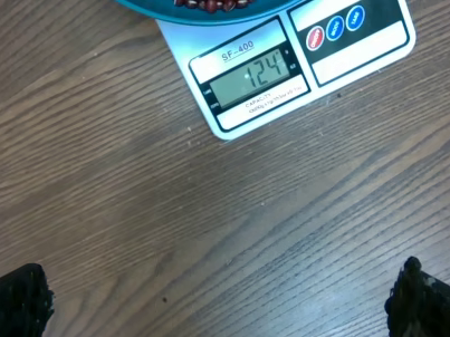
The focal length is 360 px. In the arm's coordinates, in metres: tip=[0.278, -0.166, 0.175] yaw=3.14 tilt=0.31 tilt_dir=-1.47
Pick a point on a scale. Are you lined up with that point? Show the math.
Scale: pixel (264, 65)
Spot straight below the gripper: (234, 166)
Error right in the image ≈ 0.020 m
Error up in the image ≈ 0.074 m
Image right, in the arm's axes = (cos(yaw), sin(yaw)) = (cos(3.14), sin(3.14)) = (-1.000, 0.002)
Image up, in the arm's axes = (-sin(yaw), cos(yaw)) = (-0.002, -1.000)
Move = error right * image right + error up * image up = 0.020 * (-1.000, 0.002) + 0.074 * (-0.002, -1.000) = (-0.020, -0.074) m
New position = tip + move = (0.278, -0.166) + (-0.020, -0.074) = (0.258, -0.240) m
Distance to move = sqrt((-0.020)^2 + (-0.074)^2) = 0.077 m
Lined up (within 0.02 m)? 0.077 >= 0.02, so no
